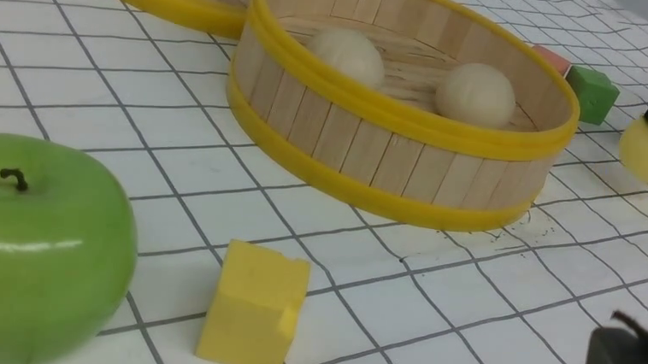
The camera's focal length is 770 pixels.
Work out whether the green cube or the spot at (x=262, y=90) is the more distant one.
The green cube
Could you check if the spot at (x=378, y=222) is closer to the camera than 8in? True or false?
False
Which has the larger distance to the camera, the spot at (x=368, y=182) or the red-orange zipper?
I can't find the red-orange zipper in this picture.
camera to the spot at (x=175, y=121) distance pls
17.2in
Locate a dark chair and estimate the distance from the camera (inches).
I can't answer that: there isn't a dark chair in the photo.
